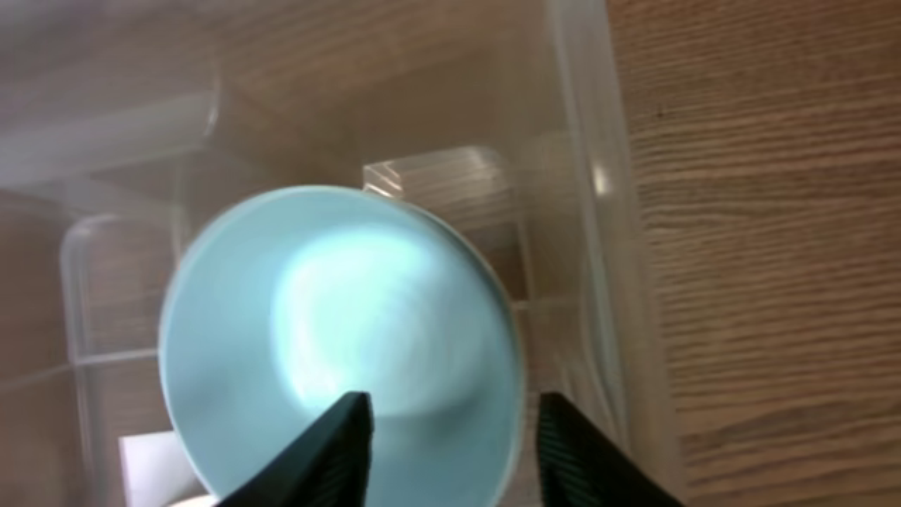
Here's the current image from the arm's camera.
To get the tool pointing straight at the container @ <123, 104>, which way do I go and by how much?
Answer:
The move is 0.178 m left and 0.041 m up.
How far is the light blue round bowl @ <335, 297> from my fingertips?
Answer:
Distance is 0.097 m.
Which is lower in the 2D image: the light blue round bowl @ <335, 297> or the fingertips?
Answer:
In the 2D image, the fingertips appear lower than the light blue round bowl @ <335, 297>.
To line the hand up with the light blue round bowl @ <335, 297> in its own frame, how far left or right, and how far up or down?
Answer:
The sideways and vertical offset from the gripper's axis to the light blue round bowl @ <335, 297> is 0.044 m left and 0.020 m down.
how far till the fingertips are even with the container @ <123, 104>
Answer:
0.185 m along the approach axis.
